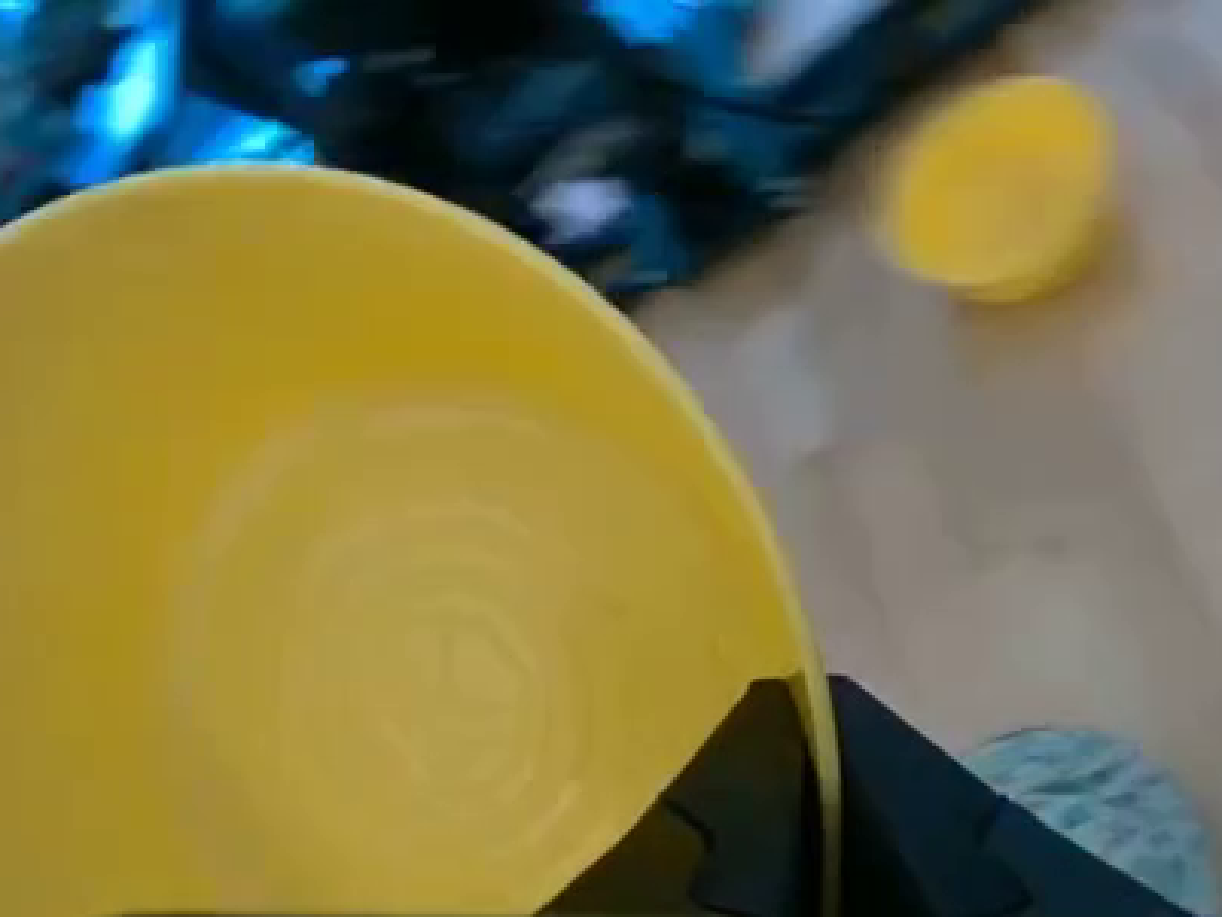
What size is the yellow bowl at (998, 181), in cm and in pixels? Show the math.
Real size ≈ 11.8 cm
Edge pixels: (982, 296), (1009, 81)
Size in pixels = √((1009 - 982)² + (296 - 81)²) = 217 px
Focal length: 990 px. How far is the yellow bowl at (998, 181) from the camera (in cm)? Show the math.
Distance = focal length · real size / size in pixels = 990 · 11.8 / 217 = 53.8 cm
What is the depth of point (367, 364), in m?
0.13
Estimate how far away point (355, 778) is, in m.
0.15
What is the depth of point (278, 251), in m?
0.12
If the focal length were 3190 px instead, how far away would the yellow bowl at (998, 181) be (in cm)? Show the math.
Distance = focal length · real size / size in pixels = 3190 · 11.8 / 217 = 173.5 cm
